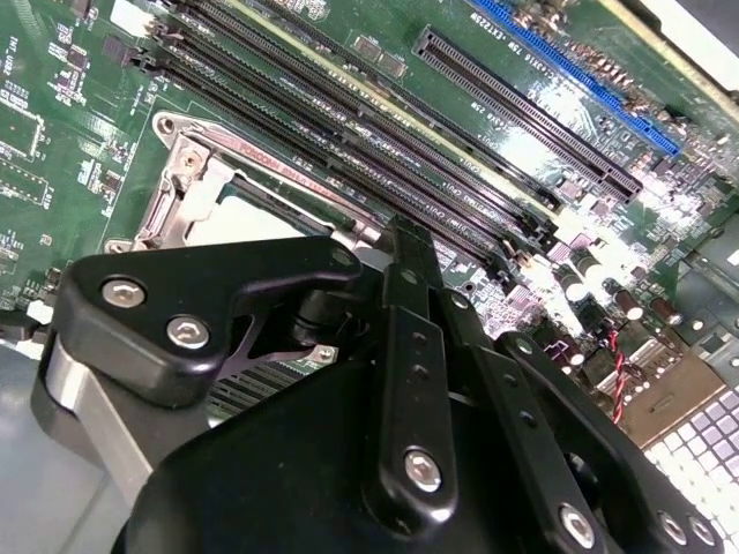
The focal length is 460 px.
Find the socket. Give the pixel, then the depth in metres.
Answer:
(191, 185), 0.158 metres

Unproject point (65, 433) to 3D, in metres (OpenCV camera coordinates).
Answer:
(-0.054, 0.028, 0.080)

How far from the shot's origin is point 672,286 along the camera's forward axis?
182 millimetres

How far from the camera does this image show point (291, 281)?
0.324 feet

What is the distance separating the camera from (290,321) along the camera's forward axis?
10.9 cm

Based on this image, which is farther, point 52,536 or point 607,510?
point 52,536

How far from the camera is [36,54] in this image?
0.474 feet

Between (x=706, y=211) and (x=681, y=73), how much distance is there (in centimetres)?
11.0

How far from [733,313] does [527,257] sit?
3.11 inches

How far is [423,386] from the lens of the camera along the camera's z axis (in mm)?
80

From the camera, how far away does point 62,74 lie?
0.147 m

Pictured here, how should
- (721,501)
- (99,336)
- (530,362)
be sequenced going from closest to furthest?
(99,336), (530,362), (721,501)

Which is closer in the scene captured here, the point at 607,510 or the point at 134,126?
the point at 607,510

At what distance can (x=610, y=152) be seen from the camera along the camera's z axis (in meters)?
0.156

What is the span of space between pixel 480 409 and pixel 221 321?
0.169ft

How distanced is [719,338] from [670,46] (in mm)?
129

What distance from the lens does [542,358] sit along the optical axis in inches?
4.63

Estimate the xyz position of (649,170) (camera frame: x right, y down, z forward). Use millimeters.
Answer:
(99, -37, 160)
